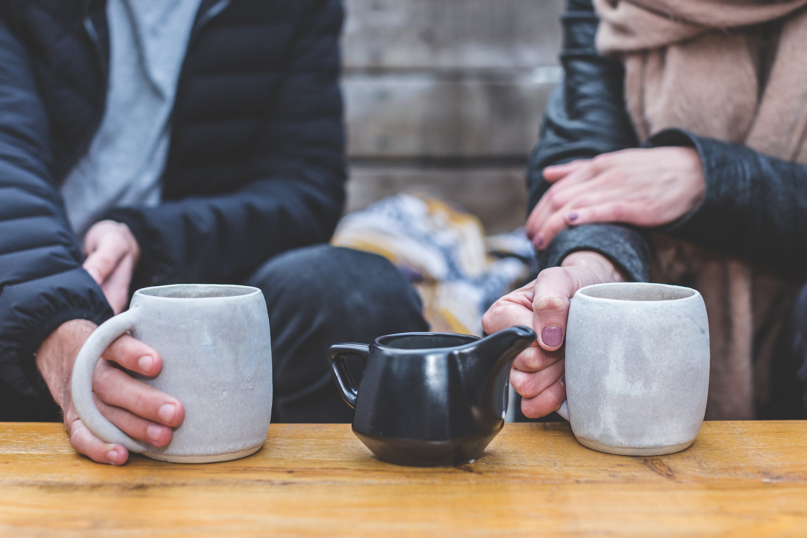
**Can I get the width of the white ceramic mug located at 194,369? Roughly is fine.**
About 12 cm.

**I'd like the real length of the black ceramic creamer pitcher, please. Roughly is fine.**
About 12 cm.

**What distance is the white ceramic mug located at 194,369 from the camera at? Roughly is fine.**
About 68 cm.

